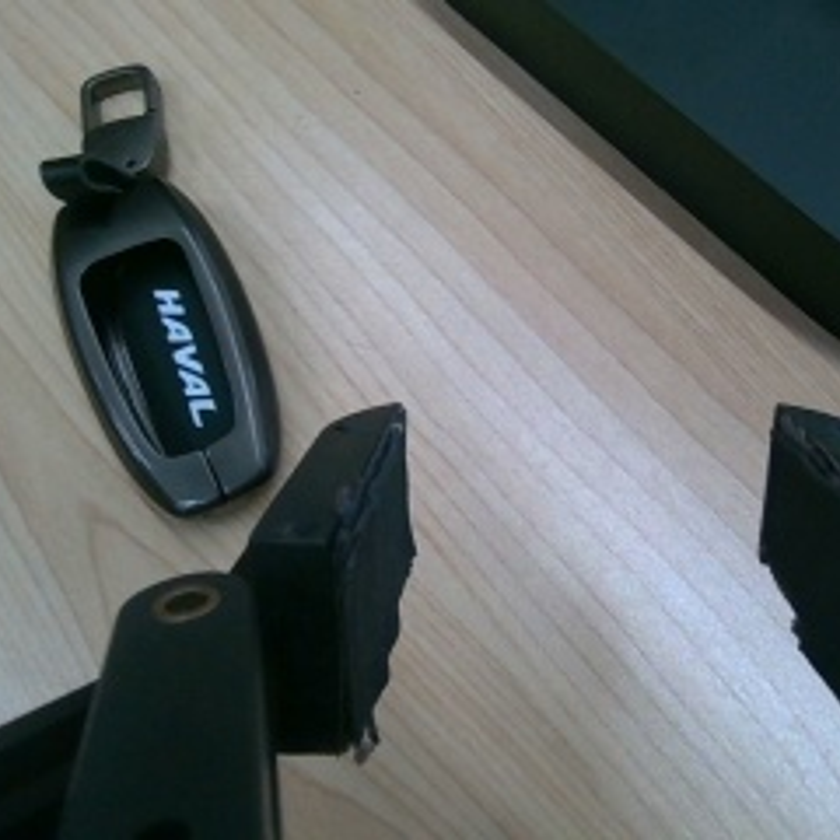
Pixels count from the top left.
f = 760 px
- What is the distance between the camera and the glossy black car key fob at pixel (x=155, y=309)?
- ~17.8 centimeters
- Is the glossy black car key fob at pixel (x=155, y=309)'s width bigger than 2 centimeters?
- Yes
